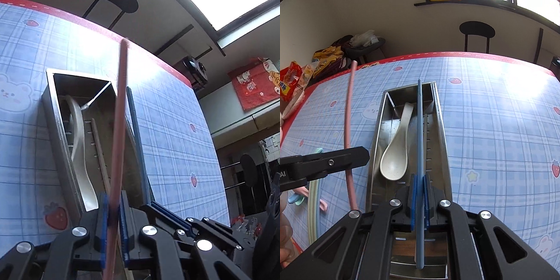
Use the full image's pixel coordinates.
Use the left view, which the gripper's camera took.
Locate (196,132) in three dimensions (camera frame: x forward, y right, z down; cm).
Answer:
(49.0, 16.3, -2.3)

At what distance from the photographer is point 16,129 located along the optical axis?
0.514 ft

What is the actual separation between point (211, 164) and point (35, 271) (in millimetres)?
506

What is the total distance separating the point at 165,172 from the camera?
12.26 inches

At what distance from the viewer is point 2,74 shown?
16.3cm

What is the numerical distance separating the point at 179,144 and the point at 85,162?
245 millimetres

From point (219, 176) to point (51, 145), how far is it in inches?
19.14

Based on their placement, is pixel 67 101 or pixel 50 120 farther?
pixel 67 101

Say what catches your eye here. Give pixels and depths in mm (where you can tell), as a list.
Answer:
- blue chopstick [137, 136]
- wooden chopstick [100, 153]: 225 mm
- long steel utensil tray [50, 107]
- white spoon [80, 148]: 187 mm
- pink chopstick [119, 148]: 118 mm

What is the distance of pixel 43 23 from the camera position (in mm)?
244

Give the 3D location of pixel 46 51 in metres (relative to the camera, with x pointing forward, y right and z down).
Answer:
(0.226, -0.141, -0.145)

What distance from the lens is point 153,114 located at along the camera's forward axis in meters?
0.358

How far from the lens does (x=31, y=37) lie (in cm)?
21.4

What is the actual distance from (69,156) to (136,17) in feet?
4.040

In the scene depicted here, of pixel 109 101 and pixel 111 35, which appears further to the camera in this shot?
pixel 111 35

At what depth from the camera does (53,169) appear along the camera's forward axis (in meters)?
0.172

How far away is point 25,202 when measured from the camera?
5.35 inches

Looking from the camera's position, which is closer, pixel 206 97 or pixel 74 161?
pixel 74 161
